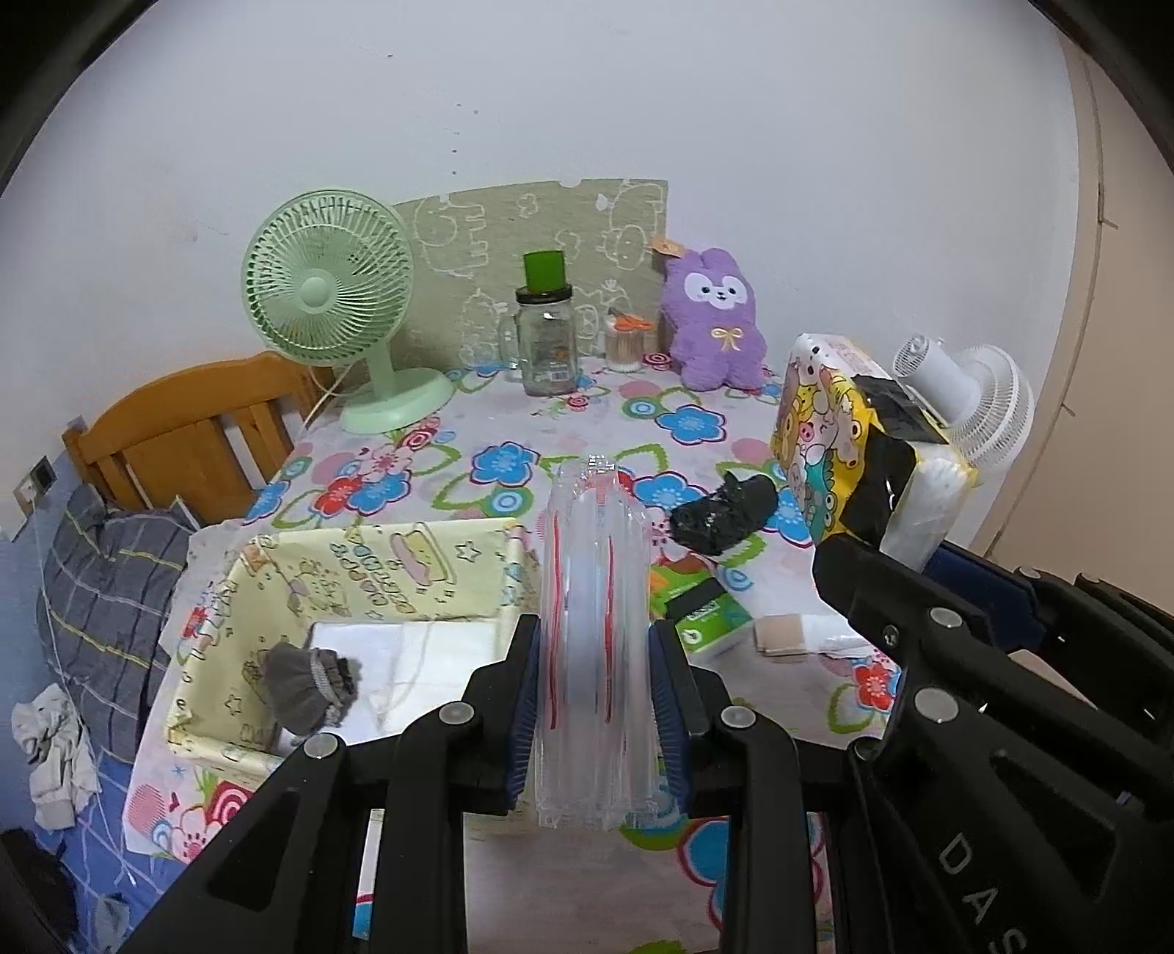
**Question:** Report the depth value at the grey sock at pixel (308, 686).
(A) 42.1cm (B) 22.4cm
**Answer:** (B) 22.4cm

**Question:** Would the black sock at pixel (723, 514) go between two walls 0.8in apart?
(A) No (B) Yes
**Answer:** (A) No

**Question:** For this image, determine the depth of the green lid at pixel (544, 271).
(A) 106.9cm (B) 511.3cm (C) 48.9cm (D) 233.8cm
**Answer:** (C) 48.9cm

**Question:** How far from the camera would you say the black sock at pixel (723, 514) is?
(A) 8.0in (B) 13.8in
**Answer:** (B) 13.8in

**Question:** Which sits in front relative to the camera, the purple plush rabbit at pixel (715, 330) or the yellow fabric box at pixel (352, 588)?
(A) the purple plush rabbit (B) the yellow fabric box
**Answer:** (B) the yellow fabric box

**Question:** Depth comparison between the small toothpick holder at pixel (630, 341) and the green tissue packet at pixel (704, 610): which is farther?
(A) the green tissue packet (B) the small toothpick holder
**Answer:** (B) the small toothpick holder

